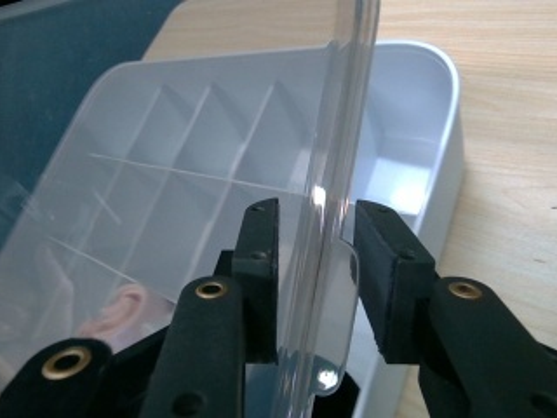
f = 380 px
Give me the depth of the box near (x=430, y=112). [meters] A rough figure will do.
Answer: 0.20 m or so.
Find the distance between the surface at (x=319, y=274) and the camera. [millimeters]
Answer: Estimated at 92 mm.
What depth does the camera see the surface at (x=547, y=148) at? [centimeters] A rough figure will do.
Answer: Maybe 20 cm.
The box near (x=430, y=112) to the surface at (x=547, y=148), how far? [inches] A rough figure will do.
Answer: Roughly 3 in.
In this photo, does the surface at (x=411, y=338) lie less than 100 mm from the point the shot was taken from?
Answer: yes
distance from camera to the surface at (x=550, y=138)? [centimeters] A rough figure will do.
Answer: 20 cm from the camera.
